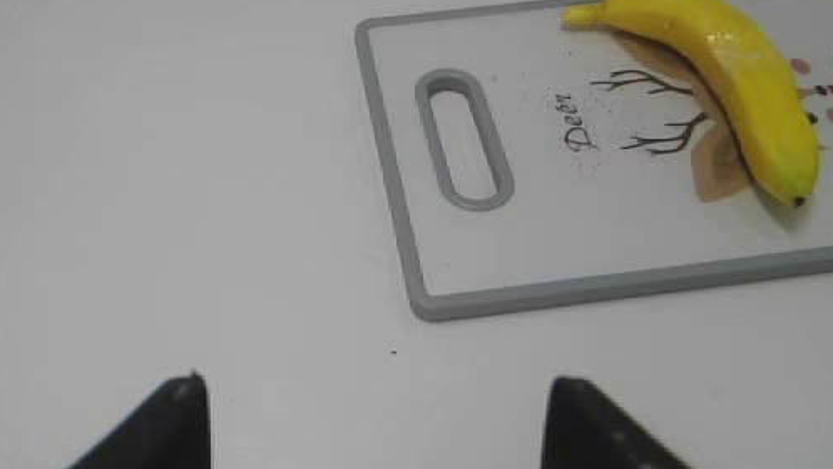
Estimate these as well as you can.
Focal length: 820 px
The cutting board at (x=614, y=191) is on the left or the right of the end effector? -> right
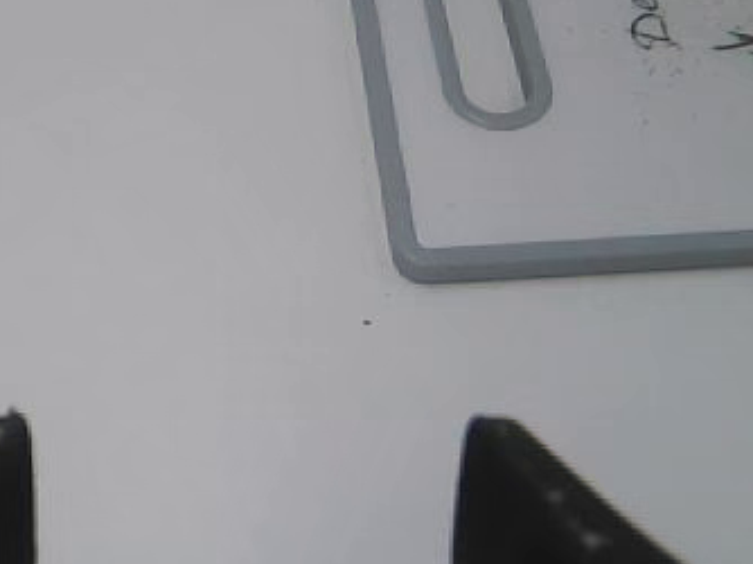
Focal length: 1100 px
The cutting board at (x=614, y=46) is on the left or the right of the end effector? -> right
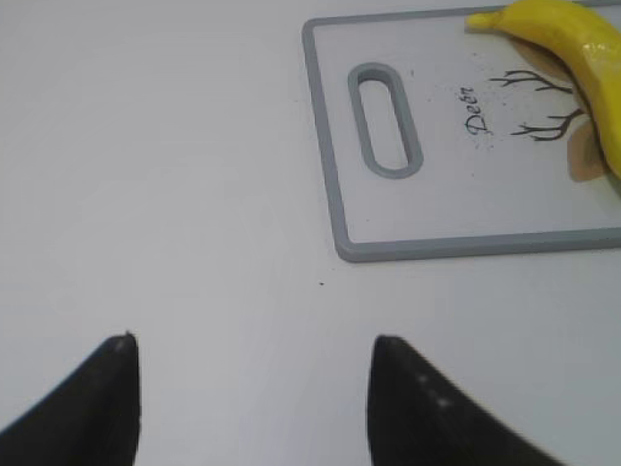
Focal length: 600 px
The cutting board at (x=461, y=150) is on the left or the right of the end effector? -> right
